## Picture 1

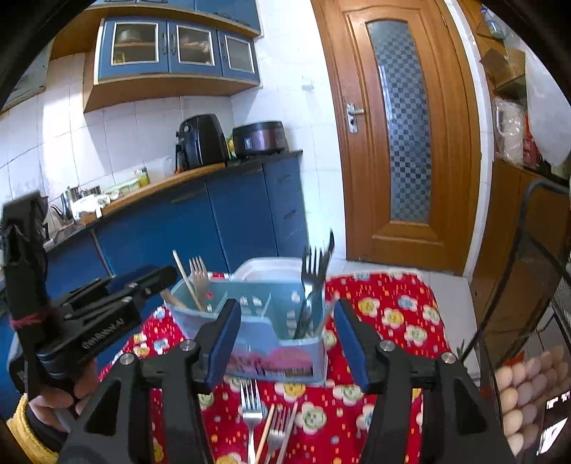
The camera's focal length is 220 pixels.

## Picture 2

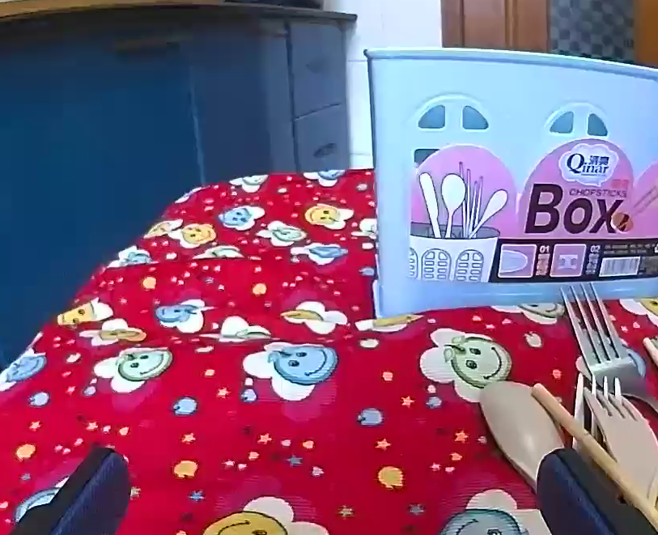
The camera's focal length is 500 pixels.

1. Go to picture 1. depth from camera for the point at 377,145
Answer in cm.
Roughly 106.4 cm.
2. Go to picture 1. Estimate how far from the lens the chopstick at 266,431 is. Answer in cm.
Roughly 18.9 cm.
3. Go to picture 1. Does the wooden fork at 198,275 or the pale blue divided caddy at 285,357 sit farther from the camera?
The wooden fork.
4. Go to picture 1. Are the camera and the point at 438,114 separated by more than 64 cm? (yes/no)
Yes.
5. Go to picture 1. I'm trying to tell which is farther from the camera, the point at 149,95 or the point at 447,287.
The point at 447,287.
